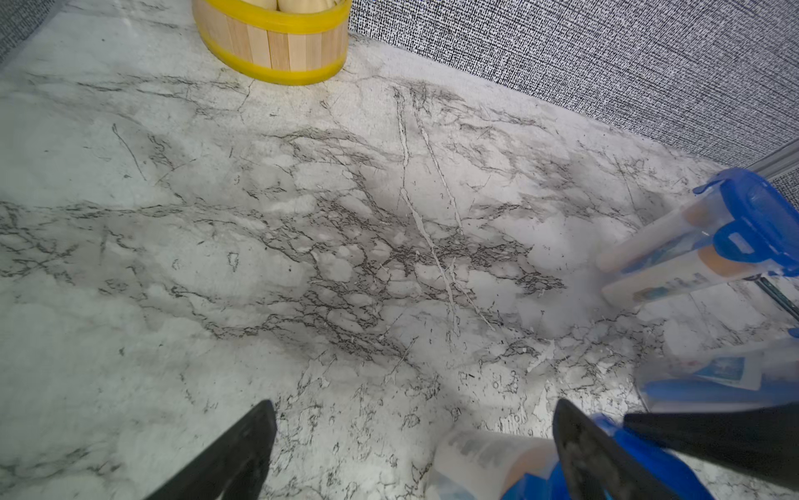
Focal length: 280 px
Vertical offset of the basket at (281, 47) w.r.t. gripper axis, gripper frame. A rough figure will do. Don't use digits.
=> Up by one hundred thirty-four millimetres.
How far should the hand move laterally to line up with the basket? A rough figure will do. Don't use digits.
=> Left by one hundred twenty-five millimetres.
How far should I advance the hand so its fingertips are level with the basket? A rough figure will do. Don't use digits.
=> Two hundred sixty-nine millimetres.
